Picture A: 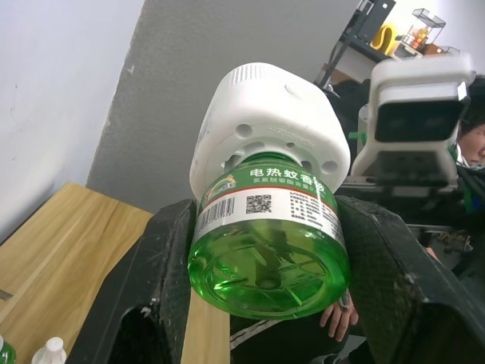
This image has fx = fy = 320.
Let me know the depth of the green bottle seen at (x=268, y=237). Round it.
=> The green bottle seen at (x=268, y=237) lies at roughly 3 inches from the camera.
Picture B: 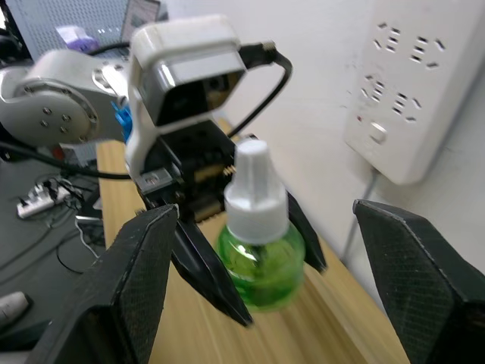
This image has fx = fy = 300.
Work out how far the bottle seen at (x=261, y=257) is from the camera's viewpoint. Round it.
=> The distance from the camera to the bottle seen at (x=261, y=257) is 5 inches.
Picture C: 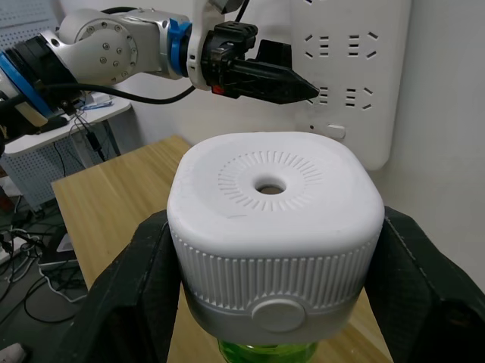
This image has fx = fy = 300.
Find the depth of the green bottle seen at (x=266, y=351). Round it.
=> The depth of the green bottle seen at (x=266, y=351) is 3 inches.
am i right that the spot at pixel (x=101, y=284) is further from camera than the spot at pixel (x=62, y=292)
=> no
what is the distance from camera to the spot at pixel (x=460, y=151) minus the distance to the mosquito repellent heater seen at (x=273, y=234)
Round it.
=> The range offset of the spot at pixel (x=460, y=151) beyond the mosquito repellent heater seen at (x=273, y=234) is 6 inches.
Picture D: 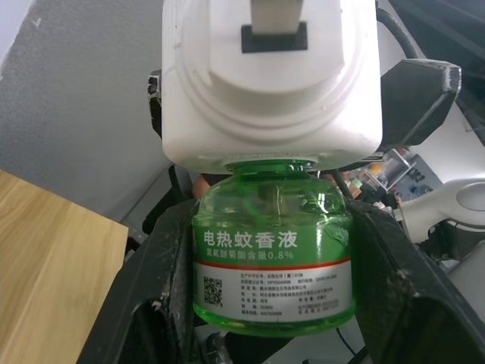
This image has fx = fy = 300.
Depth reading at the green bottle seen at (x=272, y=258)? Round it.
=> The green bottle seen at (x=272, y=258) sits 3 inches from the camera.
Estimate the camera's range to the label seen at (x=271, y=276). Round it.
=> Measured from the camera, the label seen at (x=271, y=276) is 3 inches away.
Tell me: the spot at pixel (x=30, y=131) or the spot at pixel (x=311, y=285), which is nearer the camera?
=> In the depth comparison of the spot at pixel (x=30, y=131) and the spot at pixel (x=311, y=285), the closer one is the spot at pixel (x=311, y=285).
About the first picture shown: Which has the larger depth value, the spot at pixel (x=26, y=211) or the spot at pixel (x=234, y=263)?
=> Between the spot at pixel (x=26, y=211) and the spot at pixel (x=234, y=263), the object deeper in the scene is the spot at pixel (x=26, y=211).
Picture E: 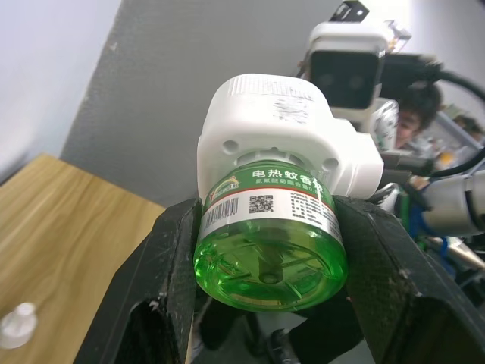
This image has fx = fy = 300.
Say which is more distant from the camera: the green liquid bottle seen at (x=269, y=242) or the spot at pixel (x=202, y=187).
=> Of the green liquid bottle seen at (x=269, y=242) and the spot at pixel (x=202, y=187), the one sitting further away is the spot at pixel (x=202, y=187).
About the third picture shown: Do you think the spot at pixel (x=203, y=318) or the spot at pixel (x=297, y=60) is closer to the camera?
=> Of the spot at pixel (x=297, y=60) and the spot at pixel (x=203, y=318), the one nearer the lens is the spot at pixel (x=203, y=318).
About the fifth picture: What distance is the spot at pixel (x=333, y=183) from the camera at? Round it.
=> As far as I can tell, the spot at pixel (x=333, y=183) is 4 inches from the camera.
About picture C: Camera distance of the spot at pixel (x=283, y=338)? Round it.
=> Measured from the camera, the spot at pixel (x=283, y=338) is 3 inches away.
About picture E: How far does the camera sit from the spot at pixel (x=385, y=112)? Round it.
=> The distance from the camera to the spot at pixel (x=385, y=112) comes out to 10 inches.
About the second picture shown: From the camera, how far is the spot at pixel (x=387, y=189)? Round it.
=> The spot at pixel (x=387, y=189) lies at roughly 12 inches from the camera.
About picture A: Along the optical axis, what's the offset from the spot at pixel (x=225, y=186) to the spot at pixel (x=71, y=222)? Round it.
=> Measured from the camera, the spot at pixel (x=71, y=222) sits behind the spot at pixel (x=225, y=186) by 14 inches.
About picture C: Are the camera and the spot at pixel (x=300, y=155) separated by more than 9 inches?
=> no
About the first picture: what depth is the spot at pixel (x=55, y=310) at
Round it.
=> The range from the camera to the spot at pixel (x=55, y=310) is 13 inches.
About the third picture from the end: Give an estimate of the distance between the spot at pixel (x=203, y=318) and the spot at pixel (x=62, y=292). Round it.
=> The direct distance between the spot at pixel (x=203, y=318) and the spot at pixel (x=62, y=292) works out to 51 inches.
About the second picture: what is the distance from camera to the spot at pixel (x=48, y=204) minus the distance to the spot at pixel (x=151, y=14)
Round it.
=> With the spot at pixel (x=151, y=14) set to zero depth, the spot at pixel (x=48, y=204) sits at 13 inches.
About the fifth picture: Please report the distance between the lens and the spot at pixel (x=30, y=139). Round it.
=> Measured from the camera, the spot at pixel (x=30, y=139) is 18 inches away.
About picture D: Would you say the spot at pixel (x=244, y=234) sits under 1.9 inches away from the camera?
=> no
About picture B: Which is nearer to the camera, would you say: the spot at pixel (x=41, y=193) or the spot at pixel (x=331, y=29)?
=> Between the spot at pixel (x=41, y=193) and the spot at pixel (x=331, y=29), the one more in the foreground is the spot at pixel (x=331, y=29).
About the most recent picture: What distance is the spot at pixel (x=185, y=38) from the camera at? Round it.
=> The depth of the spot at pixel (x=185, y=38) is 23 inches.
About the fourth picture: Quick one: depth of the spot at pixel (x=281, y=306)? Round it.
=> Measured from the camera, the spot at pixel (x=281, y=306) is 3 inches away.
